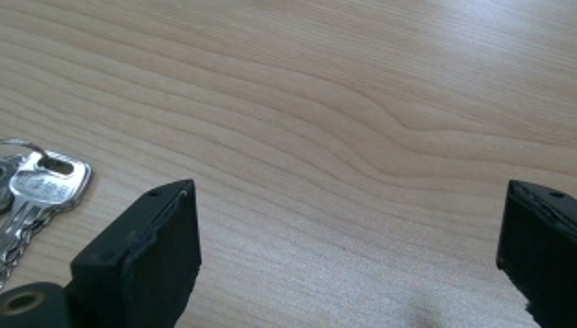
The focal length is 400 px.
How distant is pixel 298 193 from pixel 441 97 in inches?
3.09

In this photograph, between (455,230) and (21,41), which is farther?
(21,41)

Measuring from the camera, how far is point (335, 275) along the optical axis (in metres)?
0.13

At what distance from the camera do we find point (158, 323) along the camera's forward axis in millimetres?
74

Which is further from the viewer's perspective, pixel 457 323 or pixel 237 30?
pixel 237 30

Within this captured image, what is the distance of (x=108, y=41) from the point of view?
204 millimetres

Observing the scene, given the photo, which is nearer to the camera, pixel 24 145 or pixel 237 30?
pixel 24 145

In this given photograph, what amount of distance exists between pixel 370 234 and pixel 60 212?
0.11 meters

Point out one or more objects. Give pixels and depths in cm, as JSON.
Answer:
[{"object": "keys", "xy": [0, 208], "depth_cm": 15.1}]

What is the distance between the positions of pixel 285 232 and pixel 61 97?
0.12 m

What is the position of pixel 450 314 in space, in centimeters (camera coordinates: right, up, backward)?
(5.2, -4.8, -12.4)

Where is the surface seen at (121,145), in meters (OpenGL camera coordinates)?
(-0.068, 0.007, -0.168)

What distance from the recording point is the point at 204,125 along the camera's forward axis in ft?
0.56

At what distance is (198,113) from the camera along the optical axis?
0.576ft

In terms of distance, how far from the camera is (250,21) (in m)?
0.21

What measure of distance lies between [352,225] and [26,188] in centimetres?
11.9

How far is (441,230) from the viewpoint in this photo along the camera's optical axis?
0.14m

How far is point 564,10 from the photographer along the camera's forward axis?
0.20 meters
